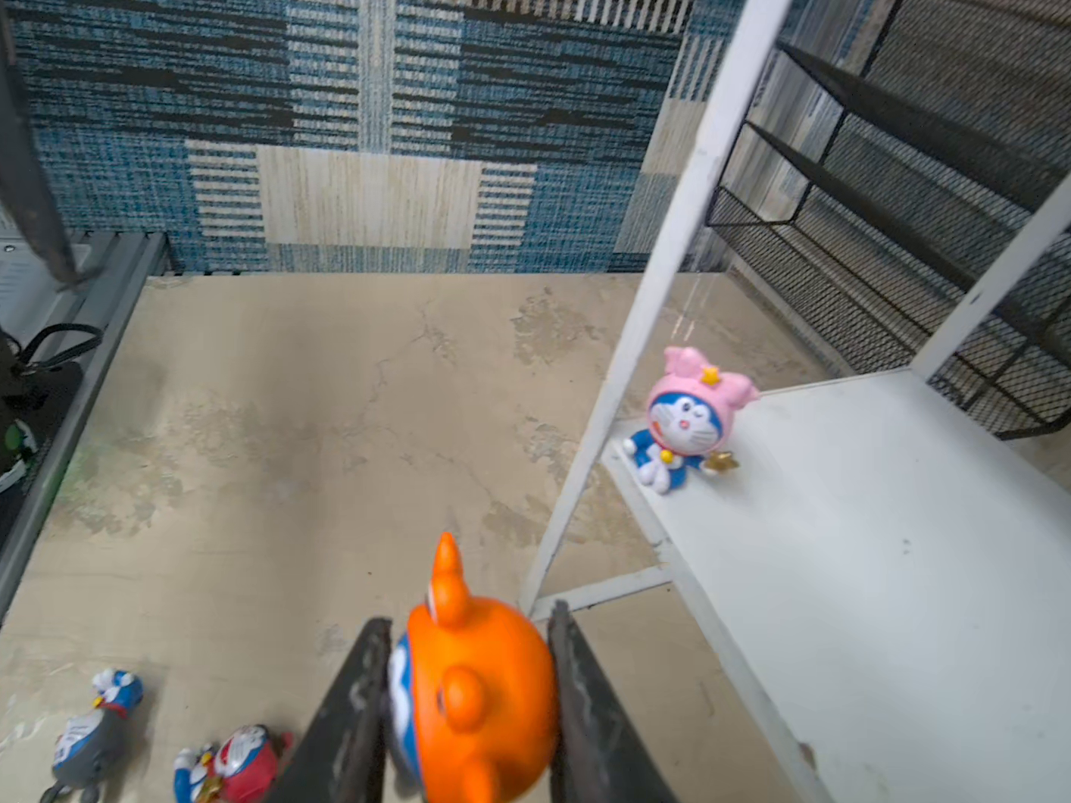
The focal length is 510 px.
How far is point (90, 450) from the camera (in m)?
0.369
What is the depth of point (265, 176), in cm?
57.5
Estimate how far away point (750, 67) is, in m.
0.131
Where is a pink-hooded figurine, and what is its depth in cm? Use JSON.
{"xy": [696, 398], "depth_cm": 17.5}
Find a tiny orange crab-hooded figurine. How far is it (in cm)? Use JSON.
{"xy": [473, 676], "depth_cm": 7.0}
